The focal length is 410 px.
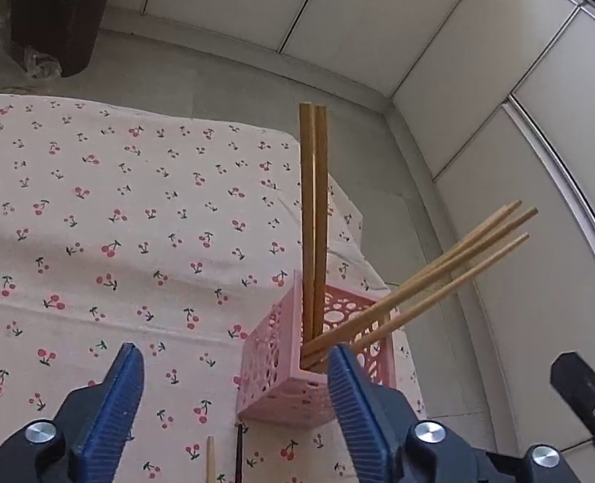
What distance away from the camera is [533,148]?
2.556 ft

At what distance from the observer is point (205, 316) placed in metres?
0.33

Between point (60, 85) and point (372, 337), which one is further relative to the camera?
point (60, 85)

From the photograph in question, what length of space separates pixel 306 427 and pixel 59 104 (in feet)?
1.35

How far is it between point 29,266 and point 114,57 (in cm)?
85.0

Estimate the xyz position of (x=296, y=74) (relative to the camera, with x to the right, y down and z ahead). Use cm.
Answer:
(0.9, -50.9, 119.5)

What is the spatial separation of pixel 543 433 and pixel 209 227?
718 mm

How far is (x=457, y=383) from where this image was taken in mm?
803

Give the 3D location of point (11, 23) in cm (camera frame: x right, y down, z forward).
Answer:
(-60.1, -48.9, 64.6)

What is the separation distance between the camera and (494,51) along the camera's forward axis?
0.89 m

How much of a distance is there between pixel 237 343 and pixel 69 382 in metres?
0.14

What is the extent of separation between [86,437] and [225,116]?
0.97 meters

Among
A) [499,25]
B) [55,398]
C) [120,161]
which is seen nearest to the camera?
[55,398]

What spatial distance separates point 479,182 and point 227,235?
0.75 meters

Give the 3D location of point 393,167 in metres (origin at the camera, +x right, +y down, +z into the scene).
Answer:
(0.286, -0.217, 1.188)

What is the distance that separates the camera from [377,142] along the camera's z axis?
1.24 meters

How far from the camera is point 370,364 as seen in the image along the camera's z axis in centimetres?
27.7

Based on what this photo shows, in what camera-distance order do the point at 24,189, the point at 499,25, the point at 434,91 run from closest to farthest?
the point at 24,189 → the point at 499,25 → the point at 434,91

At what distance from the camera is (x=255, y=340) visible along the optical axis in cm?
31.1

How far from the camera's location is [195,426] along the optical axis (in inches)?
10.72

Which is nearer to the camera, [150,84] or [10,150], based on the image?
[10,150]

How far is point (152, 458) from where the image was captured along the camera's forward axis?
0.24 m
